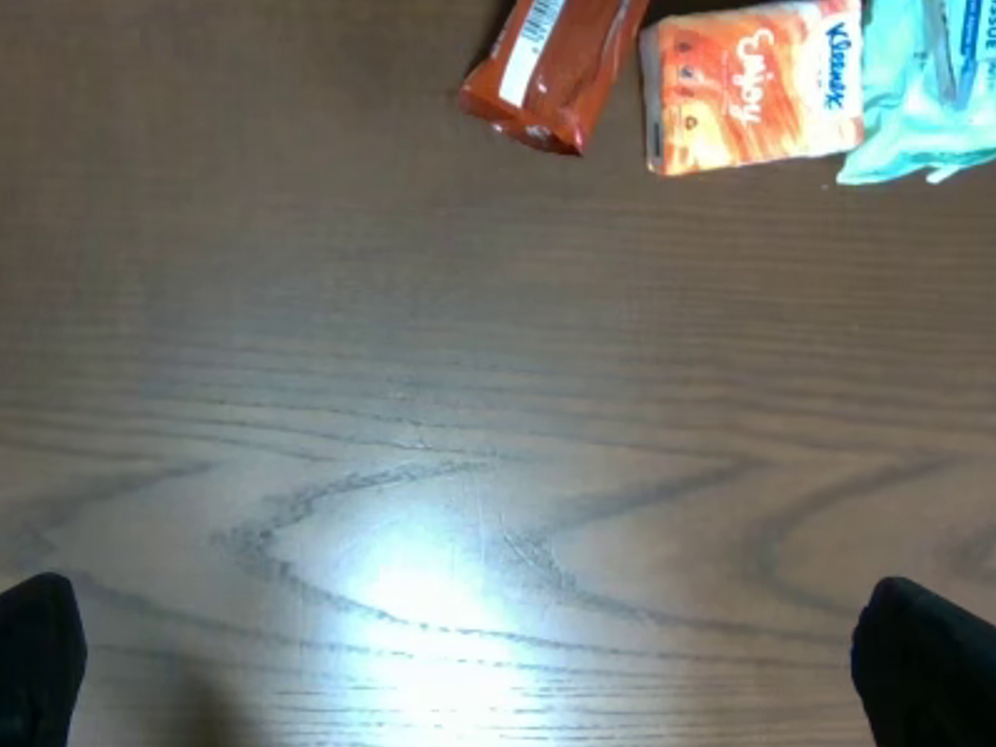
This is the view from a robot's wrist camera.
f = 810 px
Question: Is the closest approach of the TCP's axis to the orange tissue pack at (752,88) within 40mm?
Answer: no

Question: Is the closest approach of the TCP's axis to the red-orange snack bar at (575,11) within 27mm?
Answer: no

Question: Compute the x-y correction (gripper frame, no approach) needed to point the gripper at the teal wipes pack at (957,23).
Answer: To center the teal wipes pack at (957,23) on the tool axis, the gripper moves 16.7cm to the right and 4.8cm up.

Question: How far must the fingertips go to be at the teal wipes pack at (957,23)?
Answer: The distance separating the teal wipes pack at (957,23) from the fingertips is 28.2cm.

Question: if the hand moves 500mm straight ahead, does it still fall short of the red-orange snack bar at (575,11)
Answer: no

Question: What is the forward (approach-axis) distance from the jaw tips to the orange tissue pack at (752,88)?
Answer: Measured along the approach axis, the fingertips are short of the orange tissue pack at (752,88) by 21.8cm.

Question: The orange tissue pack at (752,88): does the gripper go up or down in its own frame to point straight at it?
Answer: In the gripper frame, pointing straight at the orange tissue pack at (752,88) requires the gripper to move up.

